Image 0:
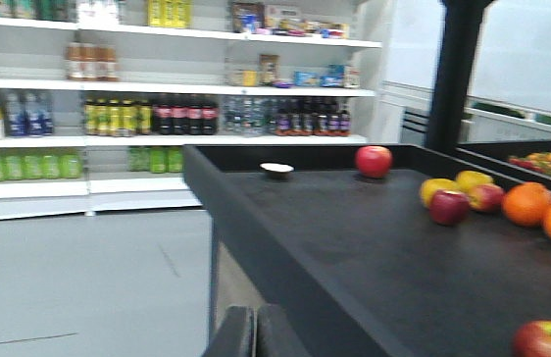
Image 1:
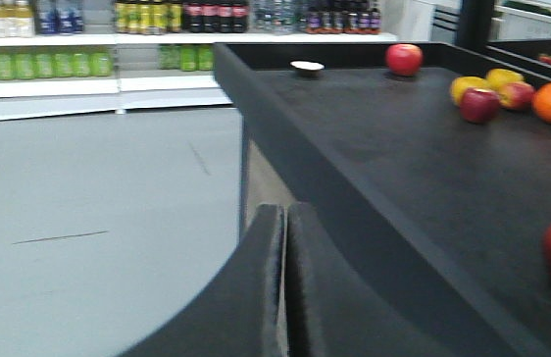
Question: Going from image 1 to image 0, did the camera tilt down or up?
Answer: up

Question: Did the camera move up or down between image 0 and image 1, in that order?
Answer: down

